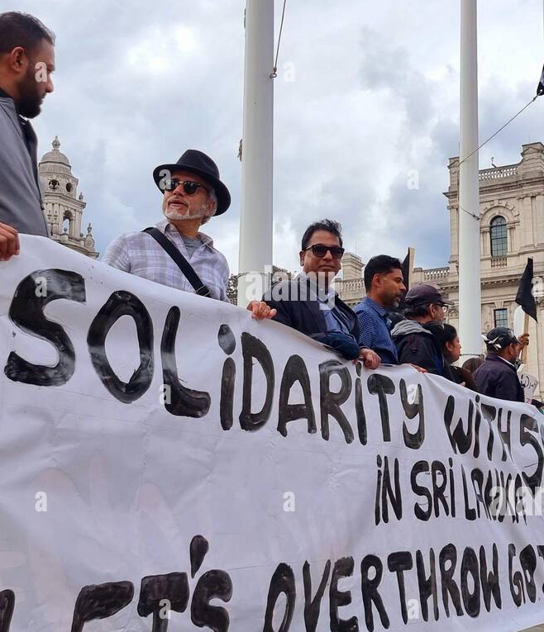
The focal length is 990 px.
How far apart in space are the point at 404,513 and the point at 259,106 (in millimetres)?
2938

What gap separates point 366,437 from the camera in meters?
4.92

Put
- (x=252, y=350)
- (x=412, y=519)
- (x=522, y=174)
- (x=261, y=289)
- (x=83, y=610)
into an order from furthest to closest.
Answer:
(x=522, y=174)
(x=261, y=289)
(x=412, y=519)
(x=252, y=350)
(x=83, y=610)

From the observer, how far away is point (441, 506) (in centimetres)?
551

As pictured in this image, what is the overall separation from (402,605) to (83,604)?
91.5 inches

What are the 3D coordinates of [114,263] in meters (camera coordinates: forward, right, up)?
(4.38, -0.69, 0.23)

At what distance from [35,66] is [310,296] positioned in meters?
1.97

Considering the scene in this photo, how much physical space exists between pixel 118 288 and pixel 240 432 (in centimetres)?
84

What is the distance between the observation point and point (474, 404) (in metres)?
6.31

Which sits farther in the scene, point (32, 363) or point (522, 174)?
point (522, 174)

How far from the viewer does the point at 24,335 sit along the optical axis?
3016 millimetres

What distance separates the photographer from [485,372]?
7564mm

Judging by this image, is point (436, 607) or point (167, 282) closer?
point (167, 282)

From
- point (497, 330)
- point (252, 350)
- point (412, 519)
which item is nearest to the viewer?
point (252, 350)

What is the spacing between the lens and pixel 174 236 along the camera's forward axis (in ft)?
14.9

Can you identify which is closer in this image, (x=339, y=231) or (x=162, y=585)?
(x=162, y=585)

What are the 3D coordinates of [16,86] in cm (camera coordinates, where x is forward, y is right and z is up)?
(344, -88, 79)

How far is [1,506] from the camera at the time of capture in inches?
109

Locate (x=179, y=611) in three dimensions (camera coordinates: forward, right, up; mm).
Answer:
(3369, -314, -1011)

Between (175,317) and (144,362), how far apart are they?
11.2 inches

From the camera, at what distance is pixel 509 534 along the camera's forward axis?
6.34 m

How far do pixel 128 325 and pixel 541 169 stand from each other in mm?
60181

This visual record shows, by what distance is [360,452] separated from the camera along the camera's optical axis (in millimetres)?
4822
